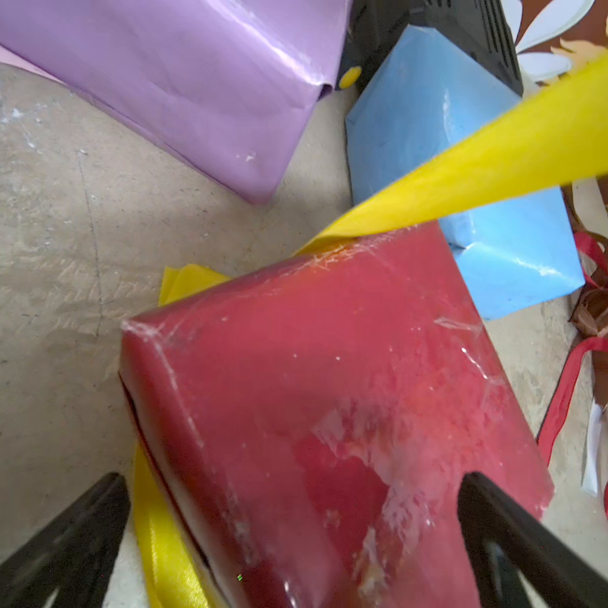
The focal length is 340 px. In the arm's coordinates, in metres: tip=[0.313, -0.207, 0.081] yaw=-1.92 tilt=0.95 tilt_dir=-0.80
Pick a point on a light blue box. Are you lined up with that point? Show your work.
Light blue box: at (430, 98)
Going straight down, the gripper lands at: (298, 493)
Gap right in the image ≈ 0.076 m
Gap up in the image ≈ 0.172 m
Image right, in the arm's axes = (cos(yaw), sin(yaw)) = (cos(-1.92), sin(-1.92)) = (-0.342, -0.940)
Image up, in the arm's axes = (-sin(yaw), cos(yaw)) = (0.940, -0.342)
Move = gap right × image right + gap up × image up = 0.076 × (-0.342, -0.940) + 0.172 × (0.940, -0.342) = (0.136, -0.130) m
Target = tip + move = (0.313, -0.207) + (0.136, -0.130) = (0.449, -0.337) m
Length of the move = √(0.136² + (-0.130)²) = 0.188 m
Lined up (within 0.02 m)? 0.188 ≥ 0.02, so no
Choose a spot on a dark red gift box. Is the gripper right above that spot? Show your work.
Dark red gift box: at (319, 389)
Going straight down, the gripper lands at: (298, 493)
Gap right in the image ≈ -0.001 m
Gap up in the image ≈ 0.025 m
Image right, in the arm's axes = (cos(yaw), sin(yaw)) = (cos(-1.92), sin(-1.92)) = (-0.342, -0.940)
Image up, in the arm's axes = (-sin(yaw), cos(yaw)) = (0.940, -0.342)
Move = gap right × image right + gap up × image up = -0.001 × (-0.342, -0.940) + 0.025 × (0.940, -0.342) = (0.024, -0.008) m
Target = tip + move = (0.313, -0.207) + (0.024, -0.008) = (0.337, -0.215) m
Length of the move = √(0.024² + (-0.008)²) = 0.025 m
Lined up (within 0.02 m)? 0.025 ≥ 0.02, so no
